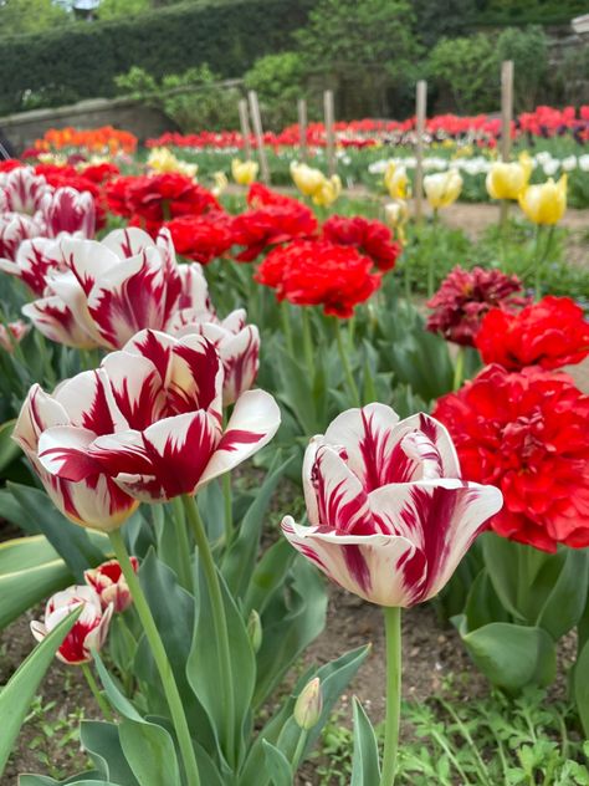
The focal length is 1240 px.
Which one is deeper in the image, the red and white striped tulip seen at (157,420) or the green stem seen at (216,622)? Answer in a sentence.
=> Between the green stem seen at (216,622) and the red and white striped tulip seen at (157,420), the one lying at greater depth is the green stem.
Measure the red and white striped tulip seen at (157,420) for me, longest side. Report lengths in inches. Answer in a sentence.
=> At full length, the red and white striped tulip seen at (157,420) measures close to 4.5 inches.
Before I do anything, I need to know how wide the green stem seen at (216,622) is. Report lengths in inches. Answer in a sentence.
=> Measured across, the green stem seen at (216,622) comes to 0.3 inches.
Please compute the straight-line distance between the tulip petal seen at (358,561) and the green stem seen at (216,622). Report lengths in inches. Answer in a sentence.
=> From the tulip petal seen at (358,561) to the green stem seen at (216,622) it is 7.1 inches.
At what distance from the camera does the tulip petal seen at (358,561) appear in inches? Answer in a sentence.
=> The depth of the tulip petal seen at (358,561) is 22.1 inches.
